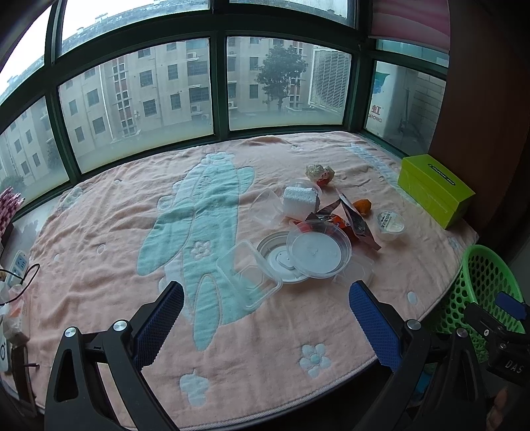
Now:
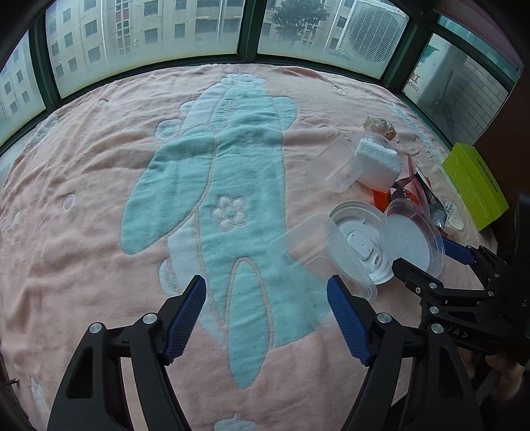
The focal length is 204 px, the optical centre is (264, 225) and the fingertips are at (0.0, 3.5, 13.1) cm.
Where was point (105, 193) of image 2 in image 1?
[126, 243]
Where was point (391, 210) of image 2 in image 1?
[302, 230]
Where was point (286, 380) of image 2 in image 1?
[229, 346]
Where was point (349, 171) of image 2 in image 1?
[283, 212]
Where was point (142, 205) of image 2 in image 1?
[150, 249]
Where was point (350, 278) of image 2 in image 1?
[273, 279]
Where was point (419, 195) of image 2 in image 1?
[347, 214]
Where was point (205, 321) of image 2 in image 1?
[182, 308]
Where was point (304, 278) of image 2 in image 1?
[241, 282]
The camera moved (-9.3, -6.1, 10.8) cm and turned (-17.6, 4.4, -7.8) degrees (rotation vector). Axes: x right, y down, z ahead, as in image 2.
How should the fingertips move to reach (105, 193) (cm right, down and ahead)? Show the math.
In image 1: (126, 243)
Lens distortion: too large to triangulate
Depth ≈ 18.8 cm
Right of the camera ≈ -19.1 cm
Down from the camera ≈ -3.8 cm
From the fingertips = (right, down, depth) - fingertips = (-19.1, -3.8, 18.8) - (0.0, 3.5, 13.1) = (-19.1, -7.3, 5.7) cm
Is that point where the fingertips would close? no
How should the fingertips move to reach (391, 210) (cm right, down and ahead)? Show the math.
In image 1: (302, 230)
Lens distortion: too large to triangulate
Depth ≈ 18.8 cm
Right of the camera ≈ 13.6 cm
Down from the camera ≈ -1.6 cm
From the fingertips = (right, down, depth) - fingertips = (13.6, -1.6, 18.8) - (0.0, 3.5, 13.1) = (13.6, -5.1, 5.7) cm
Is that point where the fingertips would close? no
